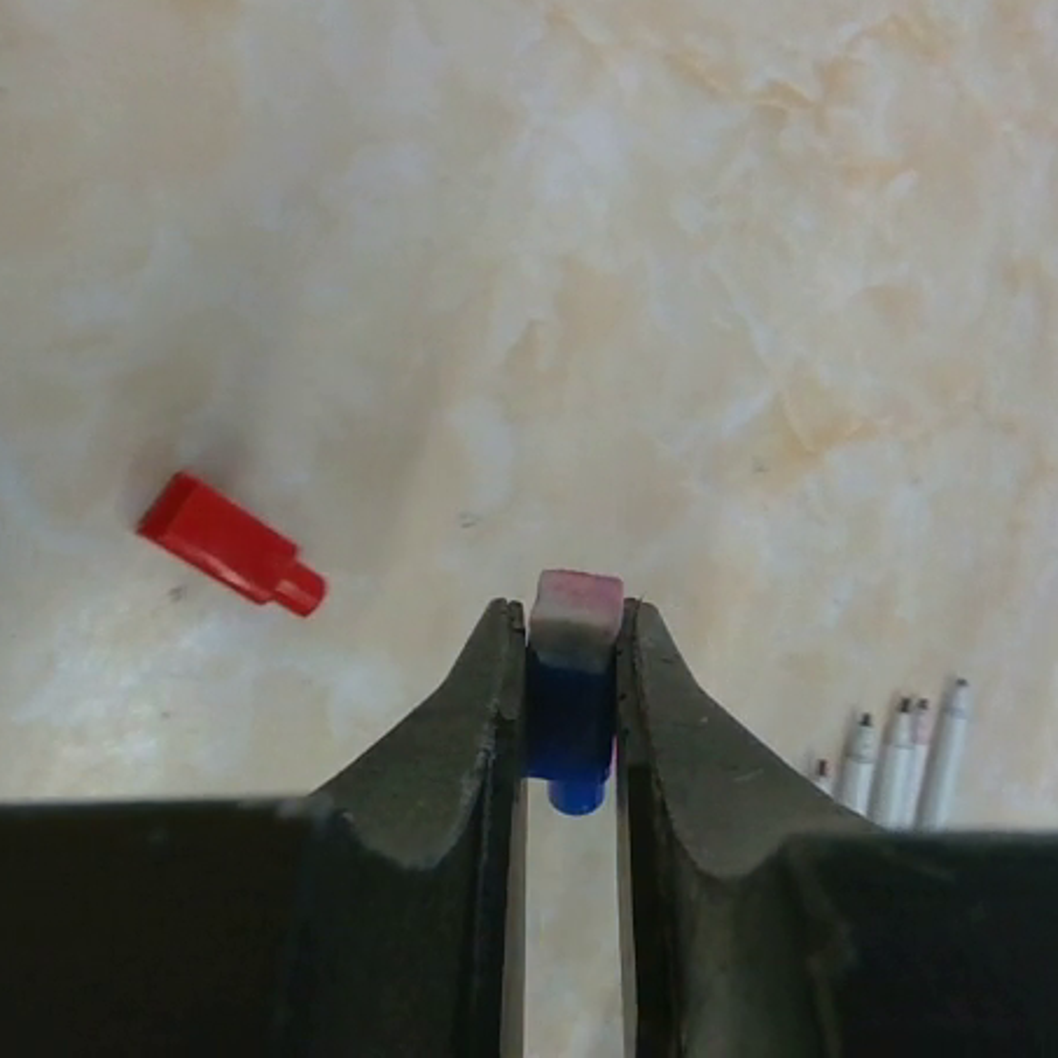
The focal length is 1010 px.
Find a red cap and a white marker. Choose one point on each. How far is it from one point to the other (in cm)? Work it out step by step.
Red cap: at (197, 521), depth ~ 17.1 cm
White marker: at (940, 783), depth ~ 38.3 cm
Gap in the image plane ~ 22.9 cm
Depth gap = 38.3 - 17.1 = 21.2 cm
Distance = sqrt(gap in the image plane**2 + depth gap**2) = sqrt(22.9**2 + 21.2**2) = 31.2 cm
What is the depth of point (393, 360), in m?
0.203
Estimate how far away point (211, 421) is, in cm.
18.0
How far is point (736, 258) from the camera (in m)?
0.265
